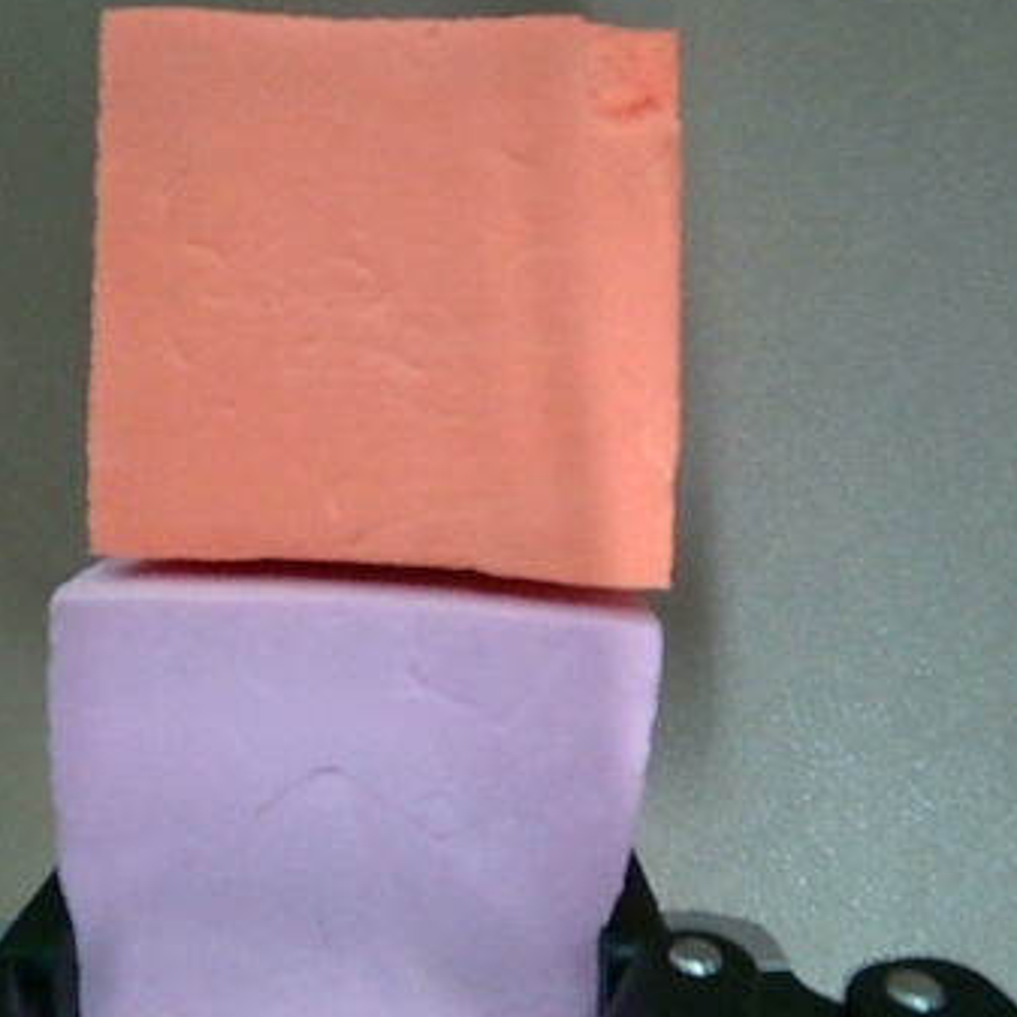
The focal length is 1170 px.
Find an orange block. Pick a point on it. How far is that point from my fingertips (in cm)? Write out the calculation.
Where the fingertips would meet: at (359, 843), depth ≈ 16.4 cm
Orange block: at (384, 312), depth ≈ 11.5 cm
Ahead = object depth - fingertip depth = 11.5 - 16.4 = -4.9 cm
Right of the fingertips ≈ 0.6 cm
Down from the fingertips ≈ -7.0 cm
Straight-line distance = sqrt(ahead^2 + right^2 + down^2) = sqrt((-4.9)^2 + 0.6^2 + (-7.0)^2) = 8.6 cm
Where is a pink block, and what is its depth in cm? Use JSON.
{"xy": [357, 867], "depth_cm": 11.3}
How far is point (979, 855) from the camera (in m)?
0.17
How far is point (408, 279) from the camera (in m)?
0.12
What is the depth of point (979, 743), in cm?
16.9
